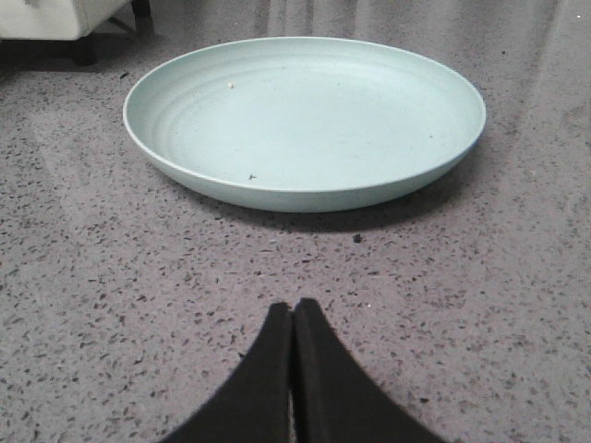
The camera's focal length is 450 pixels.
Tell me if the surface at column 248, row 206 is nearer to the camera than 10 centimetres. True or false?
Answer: false
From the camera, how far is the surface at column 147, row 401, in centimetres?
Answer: 14.2
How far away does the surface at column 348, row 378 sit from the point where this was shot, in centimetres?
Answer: 7.8
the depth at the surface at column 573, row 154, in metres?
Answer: 0.260
